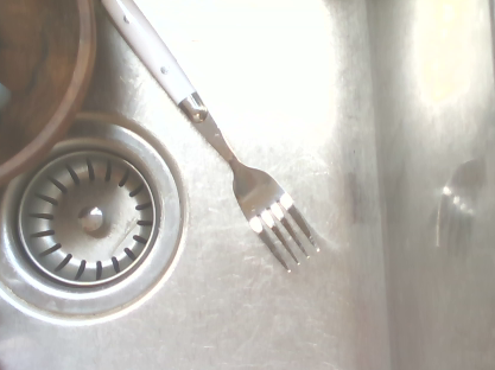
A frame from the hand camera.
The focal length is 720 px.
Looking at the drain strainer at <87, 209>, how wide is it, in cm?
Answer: 7.6 cm.
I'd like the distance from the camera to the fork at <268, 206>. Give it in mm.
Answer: 405 mm.
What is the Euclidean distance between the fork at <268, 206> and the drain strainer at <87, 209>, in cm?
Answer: 10.3 cm.
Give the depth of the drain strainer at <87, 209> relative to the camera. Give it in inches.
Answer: 16.1 in.
